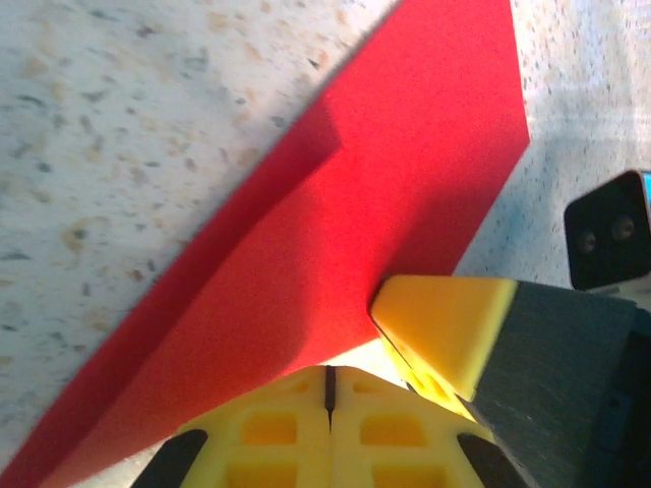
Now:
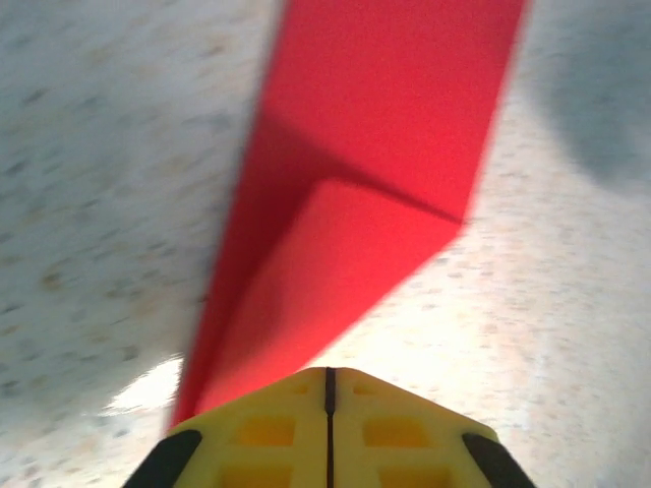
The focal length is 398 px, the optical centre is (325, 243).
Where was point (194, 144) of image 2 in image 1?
[270, 143]
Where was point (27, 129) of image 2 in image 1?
[125, 61]
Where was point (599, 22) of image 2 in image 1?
[564, 166]
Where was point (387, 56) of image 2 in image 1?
[435, 129]
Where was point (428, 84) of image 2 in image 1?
[455, 167]
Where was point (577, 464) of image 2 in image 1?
out of view
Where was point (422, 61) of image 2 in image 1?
[456, 145]
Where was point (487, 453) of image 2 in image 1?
on the gripper
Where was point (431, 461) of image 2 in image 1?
on the gripper
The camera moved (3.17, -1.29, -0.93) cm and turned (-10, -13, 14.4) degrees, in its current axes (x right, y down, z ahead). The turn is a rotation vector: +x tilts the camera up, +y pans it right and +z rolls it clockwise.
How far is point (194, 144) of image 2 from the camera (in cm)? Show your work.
Match in image 1: (270, 143)
Lens distortion: small
Corrected for the turn = (270, 143) rotated by (10, 13, -14.4) degrees = (326, 74)
Shift in x = 326 - 194 = 132 px
Pixels from centre = 326 - 325 = 1 px
Depth = (focal length · move right - pixels from centre · move ahead) / shift = (398 · 3.17 - 1 · (-0.93)) / 132 = (1261.66 - (-0.93)) / 132 = 1262.59 / 132 = 9.6 cm
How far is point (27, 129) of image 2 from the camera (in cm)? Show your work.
Match in image 1: (125, 61)
Lens distortion: small
Corrected for the turn = (125, 61) rotated by (10, 13, -14.4) degrees = (170, 39)
Shift in x = 170 - 27 = 143 px
Pixels from centre = 170 - 325 = -155 px
Depth = (focal length · move right - pixels from centre · move ahead) / shift = (398 · 3.17 - (-155) · (-0.93)) / 143 = (1261.66 - 144.15) / 143 = 1117.51 / 143 = 7.8 cm
